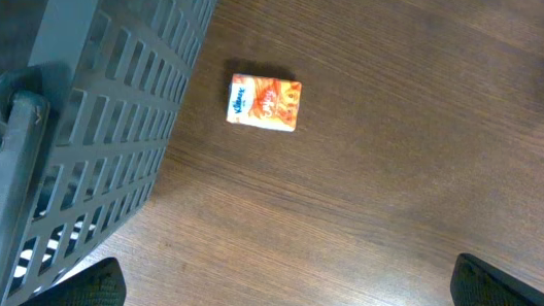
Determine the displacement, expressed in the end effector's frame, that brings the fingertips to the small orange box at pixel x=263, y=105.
2.9 centimeters to the left, 3.7 centimeters down and 27.4 centimeters forward.

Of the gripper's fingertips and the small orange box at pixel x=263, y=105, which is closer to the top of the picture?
The small orange box at pixel x=263, y=105.

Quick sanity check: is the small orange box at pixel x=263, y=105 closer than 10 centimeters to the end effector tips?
No.

